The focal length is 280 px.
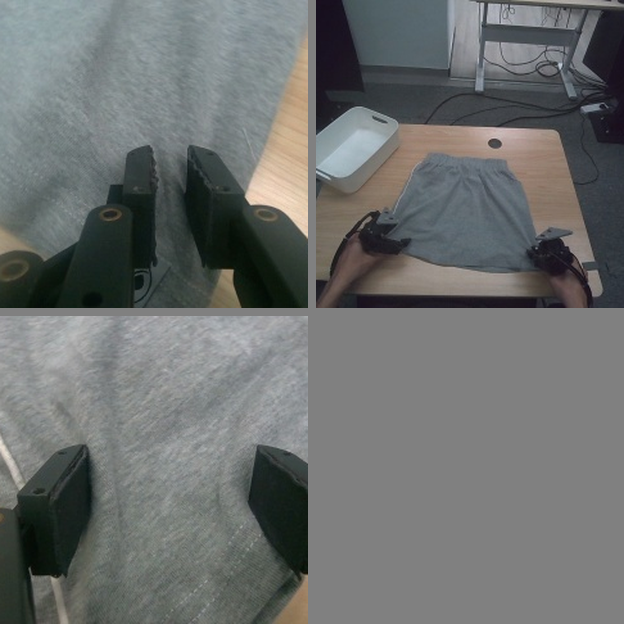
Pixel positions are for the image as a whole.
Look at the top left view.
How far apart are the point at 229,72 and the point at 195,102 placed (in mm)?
23

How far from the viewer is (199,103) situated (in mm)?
113

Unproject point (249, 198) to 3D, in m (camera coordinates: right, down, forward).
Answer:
(0.039, 0.018, 0.115)

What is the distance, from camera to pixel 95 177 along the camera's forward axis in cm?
10.2

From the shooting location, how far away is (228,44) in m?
0.128

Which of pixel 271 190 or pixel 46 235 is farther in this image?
pixel 271 190

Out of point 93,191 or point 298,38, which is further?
point 298,38

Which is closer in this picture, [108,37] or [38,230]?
[38,230]

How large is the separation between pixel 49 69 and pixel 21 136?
3.5cm

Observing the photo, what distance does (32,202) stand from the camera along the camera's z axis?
9.9 cm

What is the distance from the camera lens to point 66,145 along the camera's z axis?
10.7 cm

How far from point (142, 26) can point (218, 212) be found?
102 millimetres

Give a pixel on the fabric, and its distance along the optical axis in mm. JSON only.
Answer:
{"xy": [33, 97], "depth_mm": 117}

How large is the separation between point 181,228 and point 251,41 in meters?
0.092

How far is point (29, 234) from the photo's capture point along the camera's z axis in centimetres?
9.6

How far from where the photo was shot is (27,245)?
3.73 inches

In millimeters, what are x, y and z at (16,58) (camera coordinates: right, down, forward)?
(-65, -45, 129)

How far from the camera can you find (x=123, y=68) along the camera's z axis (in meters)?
0.124
